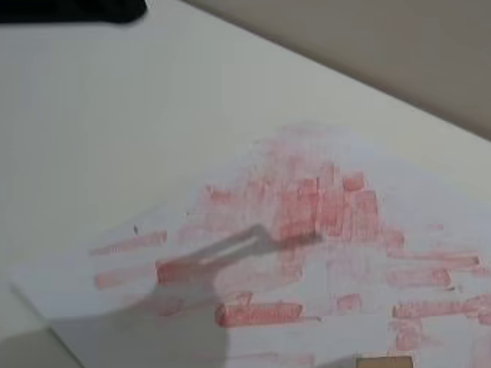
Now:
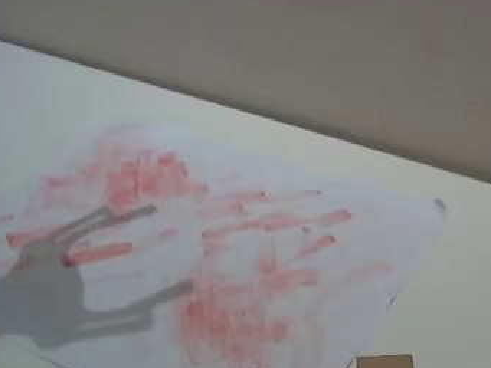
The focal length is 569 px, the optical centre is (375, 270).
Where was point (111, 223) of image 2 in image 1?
[279, 267]
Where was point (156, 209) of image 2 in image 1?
[335, 257]
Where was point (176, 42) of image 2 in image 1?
[384, 28]
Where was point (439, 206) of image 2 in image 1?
out of view
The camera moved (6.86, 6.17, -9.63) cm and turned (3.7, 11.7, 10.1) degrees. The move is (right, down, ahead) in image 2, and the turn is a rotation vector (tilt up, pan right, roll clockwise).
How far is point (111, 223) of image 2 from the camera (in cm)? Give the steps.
In image 1: (279, 267)
Lens distortion: small
Corrected for the turn = (279, 267) rotated by (-3.7, -11.7, -10.1) degrees = (158, 333)
Parallax in y = 333 - 223 = 110 px
Pixels from centre = 333 - 270 = 63 px
Depth = (focal length * move down - pixels from centre * move ahead) / parallax = (569 * 6.17 - 63 * (-9.63)) / 110 = (3510.73 - (-606.69)) / 110 = 4117.42 / 110 = 37.4 cm
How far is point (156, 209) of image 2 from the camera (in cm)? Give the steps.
In image 1: (335, 257)
Lens distortion: small
Corrected for the turn = (335, 257) rotated by (-3.7, -11.7, -10.1) degrees = (217, 312)
Parallax in y = 312 - 209 = 103 px
Pixels from centre = 312 - 270 = 42 px
Depth = (focal length * move down - pixels from centre * move ahead) / parallax = (569 * 6.17 - 42 * (-9.63)) / 103 = (3510.73 - (-404.46)) / 103 = 3915.19 / 103 = 38.0 cm
